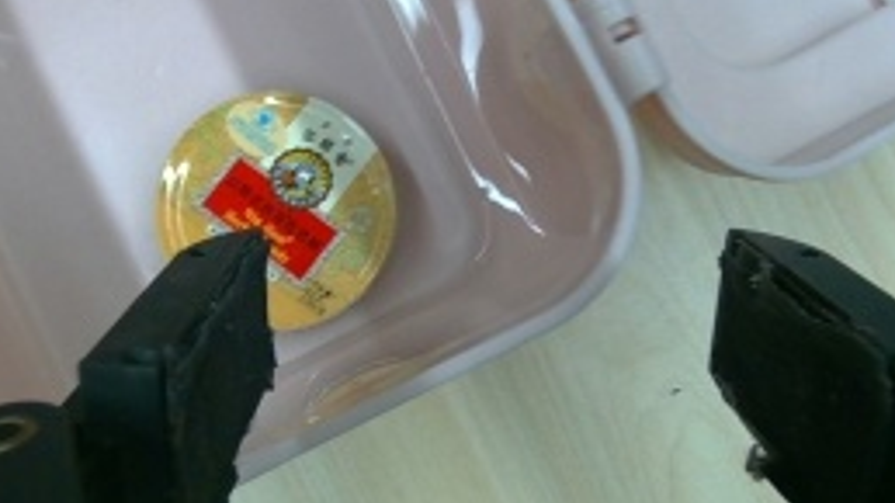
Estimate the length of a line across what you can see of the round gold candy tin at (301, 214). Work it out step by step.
Real size ≈ 6.8 cm
Opposite edges: (185, 136), (381, 268)
Size in the image = √((381 − 185)² + (268 − 136)²) = 236 px
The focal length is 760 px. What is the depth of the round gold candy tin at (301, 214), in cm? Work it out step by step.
Depth = focal length × real size ÷ size in the image = 760 × 6.8 ÷ 236 = 21.9 cm
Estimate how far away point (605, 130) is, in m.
0.12
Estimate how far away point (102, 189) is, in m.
0.24
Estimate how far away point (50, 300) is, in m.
0.23
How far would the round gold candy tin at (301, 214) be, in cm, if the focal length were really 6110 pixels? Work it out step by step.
Depth = focal length × real size ÷ size in the image = 6110 × 6.8 ÷ 236 = 176.1 cm
